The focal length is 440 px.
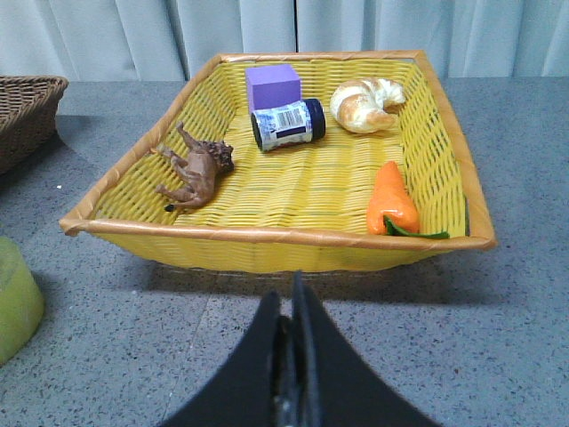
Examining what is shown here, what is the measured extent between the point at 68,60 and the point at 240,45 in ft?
1.02

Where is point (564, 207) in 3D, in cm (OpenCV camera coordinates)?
(26.0, 0.4, 40.7)

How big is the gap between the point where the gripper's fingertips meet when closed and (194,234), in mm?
186

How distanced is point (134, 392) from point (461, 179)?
275mm

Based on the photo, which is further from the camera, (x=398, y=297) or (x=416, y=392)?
(x=398, y=297)

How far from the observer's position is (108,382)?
0.29 meters

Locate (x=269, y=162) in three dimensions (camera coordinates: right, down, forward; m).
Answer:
(-0.013, -0.046, 0.491)

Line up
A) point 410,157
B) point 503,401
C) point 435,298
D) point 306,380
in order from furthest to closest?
point 410,157 → point 435,298 → point 503,401 → point 306,380

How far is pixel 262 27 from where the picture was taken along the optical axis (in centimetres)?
68.7

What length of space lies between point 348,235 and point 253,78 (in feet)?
0.97

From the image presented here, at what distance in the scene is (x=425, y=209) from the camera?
1.222 ft

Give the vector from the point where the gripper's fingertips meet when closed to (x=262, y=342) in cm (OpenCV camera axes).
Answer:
(-0.7, -0.5, -3.1)

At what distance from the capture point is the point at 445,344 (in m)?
0.29

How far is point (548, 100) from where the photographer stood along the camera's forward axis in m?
0.61

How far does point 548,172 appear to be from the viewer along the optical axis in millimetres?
459

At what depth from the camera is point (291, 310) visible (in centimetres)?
9.9

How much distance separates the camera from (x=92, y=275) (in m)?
0.37

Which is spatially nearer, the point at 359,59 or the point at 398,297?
the point at 398,297

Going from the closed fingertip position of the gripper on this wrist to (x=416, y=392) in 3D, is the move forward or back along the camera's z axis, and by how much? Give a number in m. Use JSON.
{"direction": "forward", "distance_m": 0.151}

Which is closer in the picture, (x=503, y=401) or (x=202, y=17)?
(x=503, y=401)

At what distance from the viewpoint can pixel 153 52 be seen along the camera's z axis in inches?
29.02

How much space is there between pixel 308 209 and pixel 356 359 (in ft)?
1.09

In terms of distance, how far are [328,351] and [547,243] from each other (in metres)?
0.36

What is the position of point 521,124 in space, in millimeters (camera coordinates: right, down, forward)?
(300, -99, 553)

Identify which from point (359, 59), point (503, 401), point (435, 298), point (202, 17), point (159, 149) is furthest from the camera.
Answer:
point (202, 17)

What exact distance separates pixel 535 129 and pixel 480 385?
384 mm

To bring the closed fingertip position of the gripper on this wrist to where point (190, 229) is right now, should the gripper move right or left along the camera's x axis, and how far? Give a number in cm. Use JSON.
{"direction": "left", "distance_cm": 6.4}
